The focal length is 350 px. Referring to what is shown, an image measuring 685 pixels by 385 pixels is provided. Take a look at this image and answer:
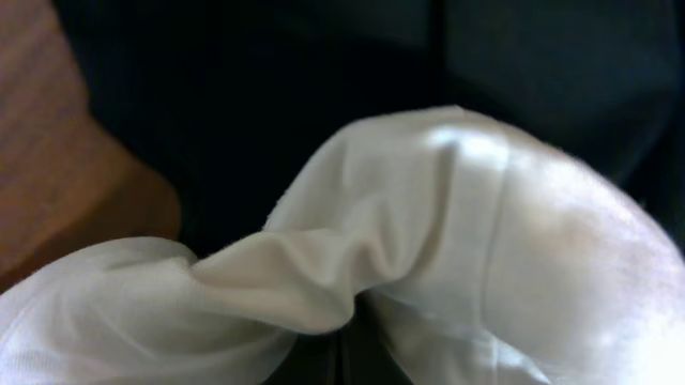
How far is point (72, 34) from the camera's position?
0.09 m

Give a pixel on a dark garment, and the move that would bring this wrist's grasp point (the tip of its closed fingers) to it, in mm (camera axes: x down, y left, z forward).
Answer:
(322, 64), offset (-72, 5, 6)

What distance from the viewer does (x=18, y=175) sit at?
9.5cm

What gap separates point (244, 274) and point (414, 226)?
1.87 inches

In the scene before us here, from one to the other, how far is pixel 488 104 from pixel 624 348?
3.13 inches

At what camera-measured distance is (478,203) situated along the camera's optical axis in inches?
3.88

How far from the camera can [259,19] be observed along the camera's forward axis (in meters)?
0.10

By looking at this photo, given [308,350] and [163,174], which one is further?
[163,174]

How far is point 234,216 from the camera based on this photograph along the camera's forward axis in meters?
0.10

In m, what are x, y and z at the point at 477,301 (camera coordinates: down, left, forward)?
(0.031, -0.039, 0.097)

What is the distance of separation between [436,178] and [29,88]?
0.12 meters

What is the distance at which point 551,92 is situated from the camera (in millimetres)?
107

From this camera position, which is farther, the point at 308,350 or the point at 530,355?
the point at 530,355

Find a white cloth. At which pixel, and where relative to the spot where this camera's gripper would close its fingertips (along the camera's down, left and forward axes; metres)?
[482,235], offset (-0.022, -0.041, 0.003)

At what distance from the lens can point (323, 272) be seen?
0.292 feet

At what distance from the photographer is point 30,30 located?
9.4cm

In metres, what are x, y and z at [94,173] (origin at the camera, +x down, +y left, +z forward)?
(-0.005, 0.068, 0.096)
